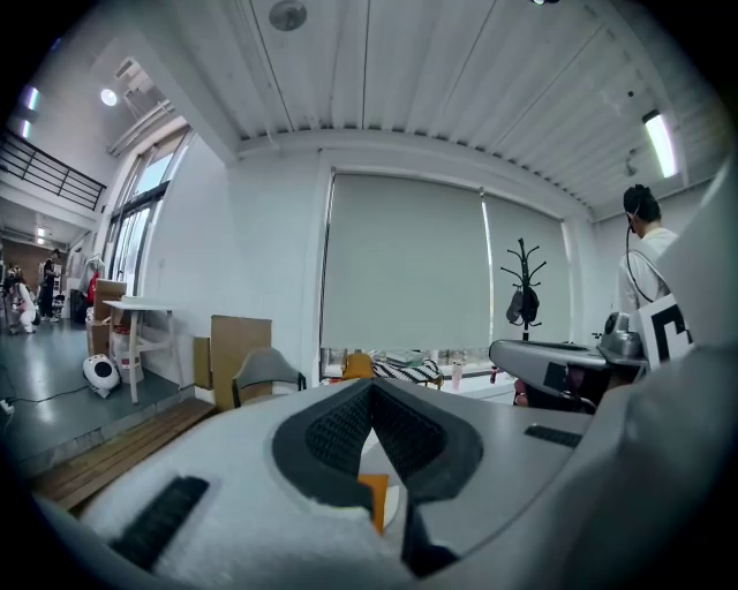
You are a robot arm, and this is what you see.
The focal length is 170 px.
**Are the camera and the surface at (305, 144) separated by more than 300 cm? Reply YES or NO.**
NO.

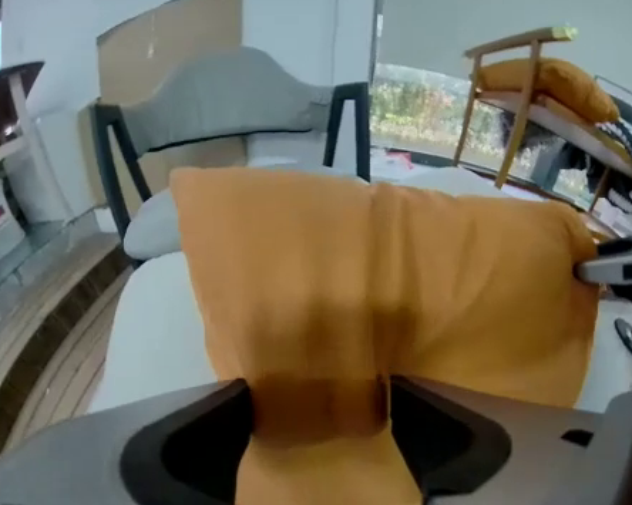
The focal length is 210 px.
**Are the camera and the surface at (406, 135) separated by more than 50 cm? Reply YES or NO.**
YES.

